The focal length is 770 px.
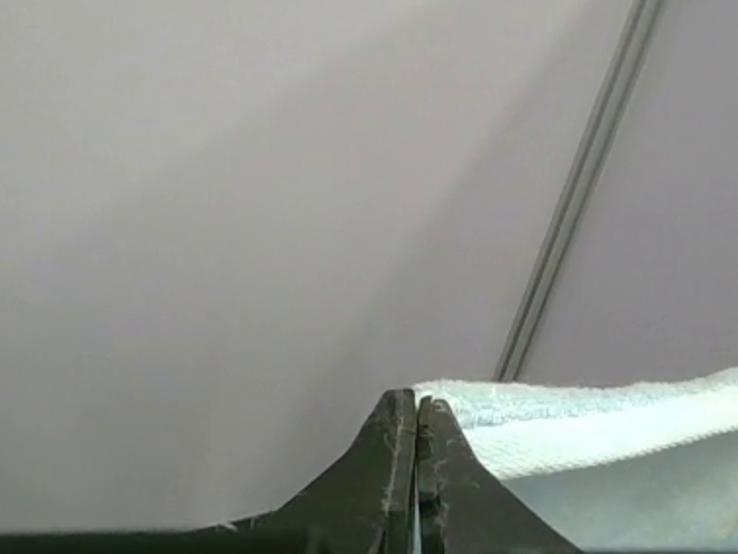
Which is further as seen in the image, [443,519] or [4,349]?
[4,349]

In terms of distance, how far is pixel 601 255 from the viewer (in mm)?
1045

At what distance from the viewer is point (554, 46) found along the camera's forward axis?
923mm

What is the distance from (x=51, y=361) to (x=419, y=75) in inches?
18.79

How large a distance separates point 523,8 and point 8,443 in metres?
0.72

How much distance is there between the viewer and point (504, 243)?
3.447ft

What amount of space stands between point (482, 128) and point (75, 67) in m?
0.47

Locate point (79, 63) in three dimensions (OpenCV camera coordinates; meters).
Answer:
(-0.234, -0.172, 0.646)

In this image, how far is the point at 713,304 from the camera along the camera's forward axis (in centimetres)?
91.3

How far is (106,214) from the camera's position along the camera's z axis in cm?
72.1

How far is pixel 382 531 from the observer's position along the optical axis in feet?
0.26

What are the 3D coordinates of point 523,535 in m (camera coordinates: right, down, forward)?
(0.016, 0.027, 0.078)

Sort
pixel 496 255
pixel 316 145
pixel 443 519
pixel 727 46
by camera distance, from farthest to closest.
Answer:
pixel 496 255 → pixel 727 46 → pixel 316 145 → pixel 443 519

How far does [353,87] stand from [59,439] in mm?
476

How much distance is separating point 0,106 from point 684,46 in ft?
2.53

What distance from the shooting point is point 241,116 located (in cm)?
74.6

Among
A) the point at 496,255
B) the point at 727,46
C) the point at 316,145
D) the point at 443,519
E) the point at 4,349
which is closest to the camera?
the point at 443,519

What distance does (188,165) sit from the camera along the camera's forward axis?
74.1cm

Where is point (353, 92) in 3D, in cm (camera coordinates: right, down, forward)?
(-1.5, -18.9, 80.1)

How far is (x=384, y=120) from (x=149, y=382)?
1.252 feet

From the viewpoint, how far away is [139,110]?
0.69m

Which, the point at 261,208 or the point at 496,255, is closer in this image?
the point at 261,208

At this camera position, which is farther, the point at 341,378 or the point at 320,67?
the point at 341,378
